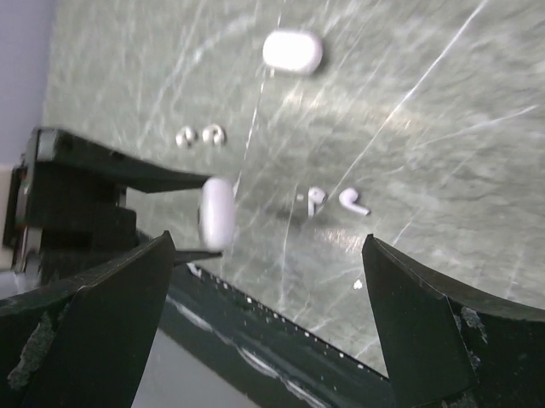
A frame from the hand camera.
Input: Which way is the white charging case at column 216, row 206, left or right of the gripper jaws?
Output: Left, as far as I can tell.
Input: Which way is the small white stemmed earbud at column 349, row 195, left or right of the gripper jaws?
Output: Right, as far as I can tell.
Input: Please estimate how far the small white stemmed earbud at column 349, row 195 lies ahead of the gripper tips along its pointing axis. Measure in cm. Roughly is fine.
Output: 13 cm forward.
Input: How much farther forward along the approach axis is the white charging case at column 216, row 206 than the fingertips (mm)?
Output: About 71 mm.
